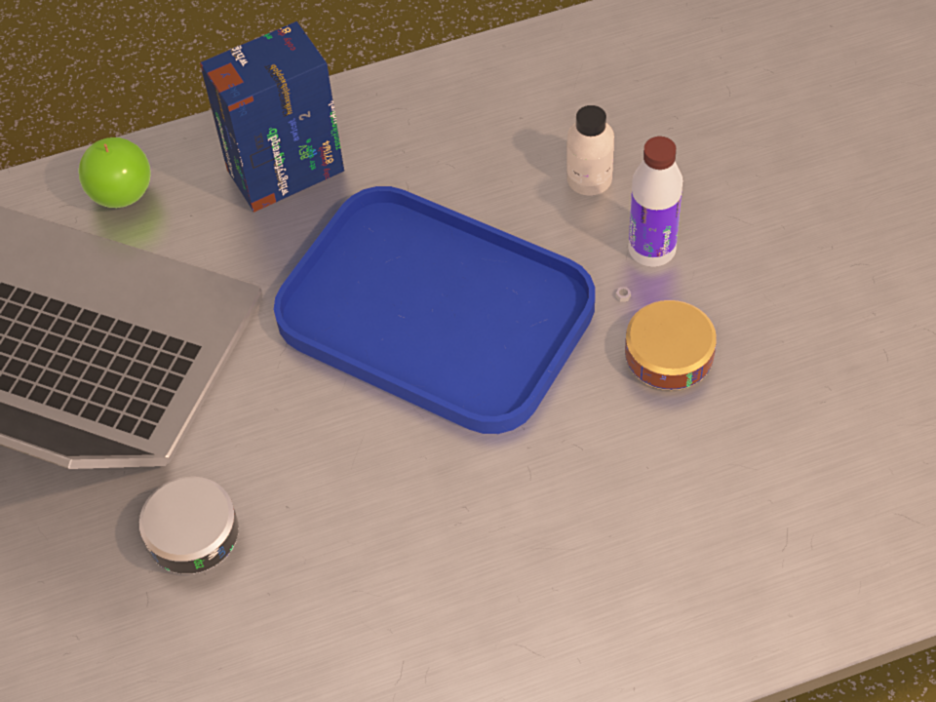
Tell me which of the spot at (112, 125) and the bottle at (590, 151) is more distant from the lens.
The spot at (112, 125).
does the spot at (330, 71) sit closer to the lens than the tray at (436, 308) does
No.
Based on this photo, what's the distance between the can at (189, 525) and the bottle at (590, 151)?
0.54 m.
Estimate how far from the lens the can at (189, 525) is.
1.49 m.
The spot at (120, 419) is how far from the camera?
1.58 m.
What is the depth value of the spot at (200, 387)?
1.59 m.
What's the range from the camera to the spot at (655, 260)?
1.66 m.
